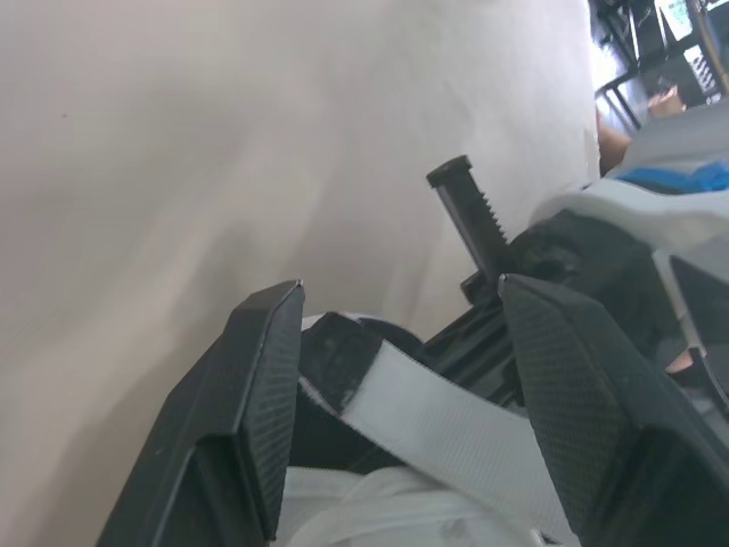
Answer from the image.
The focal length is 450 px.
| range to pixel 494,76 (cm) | 32.3 |
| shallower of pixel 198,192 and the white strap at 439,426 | white strap at 439,426 |
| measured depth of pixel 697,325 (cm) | 11.7 |
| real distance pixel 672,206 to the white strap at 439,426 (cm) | 8.4 |
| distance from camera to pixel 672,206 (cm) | 11.7 |
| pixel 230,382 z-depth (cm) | 6.4 |
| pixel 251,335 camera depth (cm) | 7.2 |
